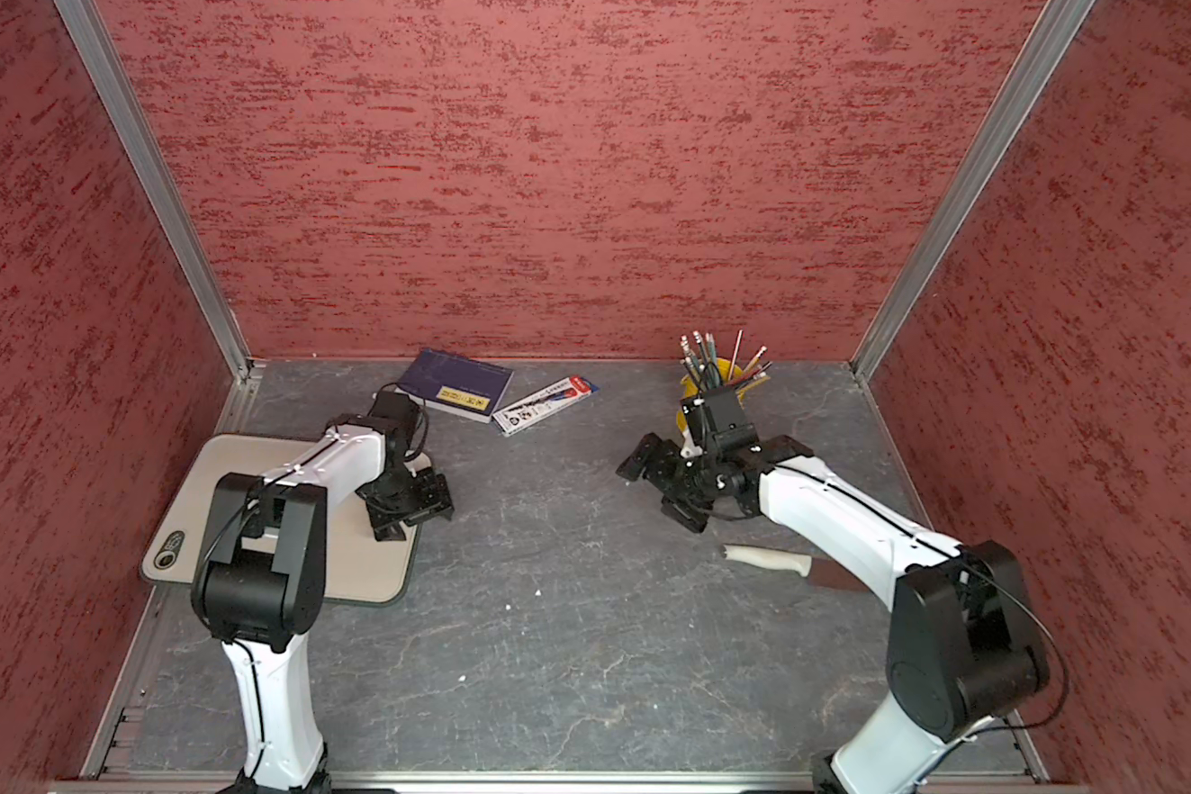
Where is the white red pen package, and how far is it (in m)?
(560, 395), 1.162 m
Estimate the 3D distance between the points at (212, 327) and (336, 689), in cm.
68.1
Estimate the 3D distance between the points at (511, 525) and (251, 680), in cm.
50.0
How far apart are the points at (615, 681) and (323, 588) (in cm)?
45.2
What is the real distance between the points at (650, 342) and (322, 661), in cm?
78.5
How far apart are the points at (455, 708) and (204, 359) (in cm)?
74.3
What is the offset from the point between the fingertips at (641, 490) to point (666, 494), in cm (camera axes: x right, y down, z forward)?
1.3, -0.5, -10.2
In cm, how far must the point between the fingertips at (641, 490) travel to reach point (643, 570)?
13.2
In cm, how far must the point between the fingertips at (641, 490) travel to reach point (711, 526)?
16.7
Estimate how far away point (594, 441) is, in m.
1.122
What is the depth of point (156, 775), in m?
0.801
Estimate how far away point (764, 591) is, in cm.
95.4
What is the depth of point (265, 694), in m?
0.583
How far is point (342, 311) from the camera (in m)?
1.183
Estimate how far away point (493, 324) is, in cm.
120.7
